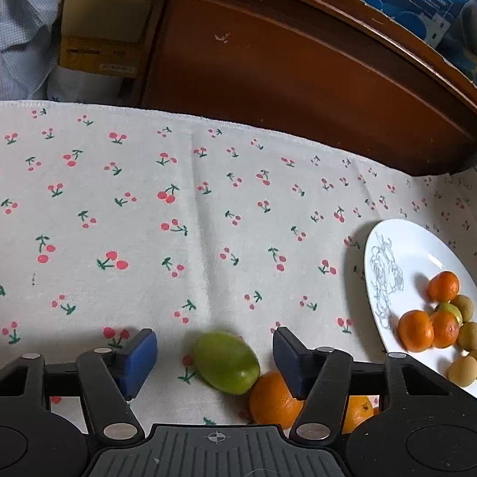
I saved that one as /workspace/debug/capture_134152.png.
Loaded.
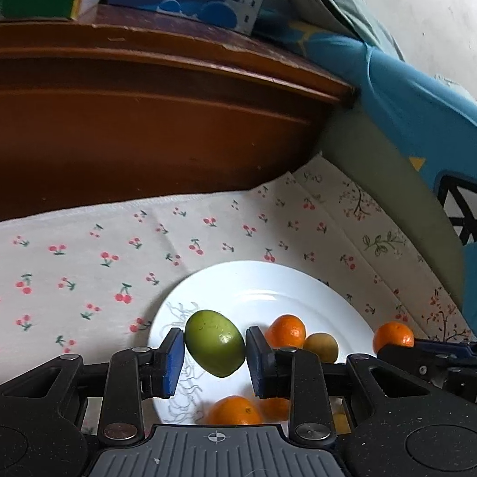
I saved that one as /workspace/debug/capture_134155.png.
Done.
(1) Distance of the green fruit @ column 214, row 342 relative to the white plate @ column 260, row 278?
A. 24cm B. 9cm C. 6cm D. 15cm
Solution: D
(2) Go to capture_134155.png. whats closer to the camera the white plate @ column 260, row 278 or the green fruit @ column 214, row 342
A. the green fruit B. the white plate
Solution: A
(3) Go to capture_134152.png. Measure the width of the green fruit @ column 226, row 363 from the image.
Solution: 4cm
